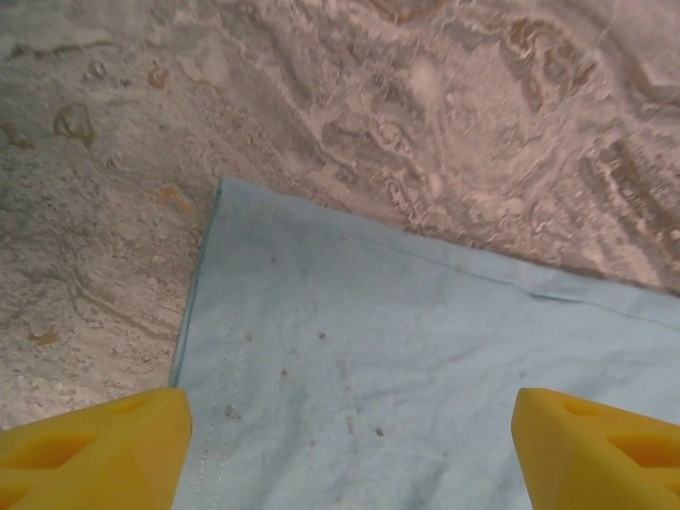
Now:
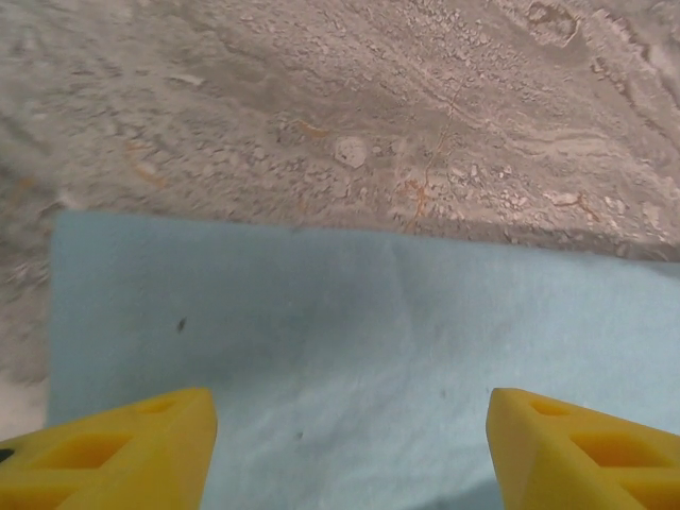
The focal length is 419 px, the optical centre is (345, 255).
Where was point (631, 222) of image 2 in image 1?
out of view
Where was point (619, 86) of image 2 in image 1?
hidden
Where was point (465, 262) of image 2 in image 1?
out of view
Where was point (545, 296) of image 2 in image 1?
out of view
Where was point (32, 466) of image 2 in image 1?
on the gripper
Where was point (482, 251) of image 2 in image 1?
out of view
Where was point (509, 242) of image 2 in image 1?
out of view
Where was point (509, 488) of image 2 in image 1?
on the gripper
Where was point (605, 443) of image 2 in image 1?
on the gripper
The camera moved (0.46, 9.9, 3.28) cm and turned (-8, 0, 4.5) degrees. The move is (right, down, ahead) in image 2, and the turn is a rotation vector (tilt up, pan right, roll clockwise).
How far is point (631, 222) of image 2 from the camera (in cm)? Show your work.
In image 1: out of view, so can't triangulate
Estimated depth ≈ 16.1 cm
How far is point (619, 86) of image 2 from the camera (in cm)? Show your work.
In image 1: hidden, so can't triangulate
Estimated depth ≈ 16.0 cm
